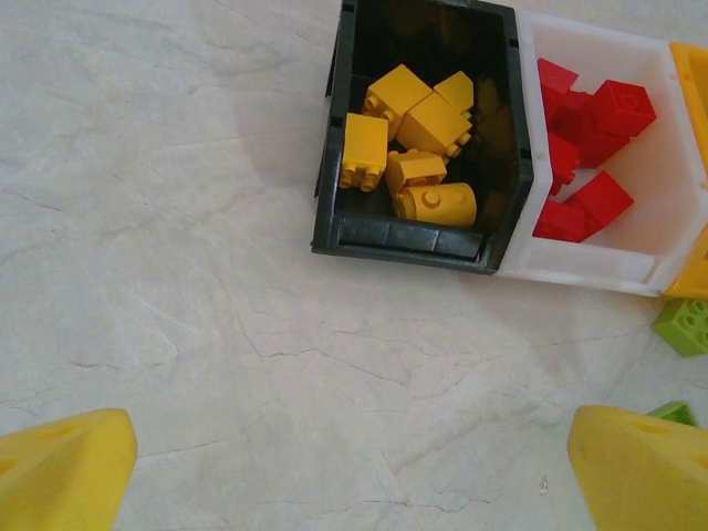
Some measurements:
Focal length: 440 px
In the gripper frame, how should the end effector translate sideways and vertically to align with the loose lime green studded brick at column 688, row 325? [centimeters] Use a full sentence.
The alignment correction needed for the loose lime green studded brick at column 688, row 325 in the tool frame is 23.6cm to the right and 9.5cm down.
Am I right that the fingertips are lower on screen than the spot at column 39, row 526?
No.
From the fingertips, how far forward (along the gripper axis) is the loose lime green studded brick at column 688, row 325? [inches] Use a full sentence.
The approach-axis offset between the TCP and the loose lime green studded brick at column 688, row 325 is 7.1in.
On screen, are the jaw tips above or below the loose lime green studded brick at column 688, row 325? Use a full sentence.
In the photo, the jaw tips are below the loose lime green studded brick at column 688, row 325.
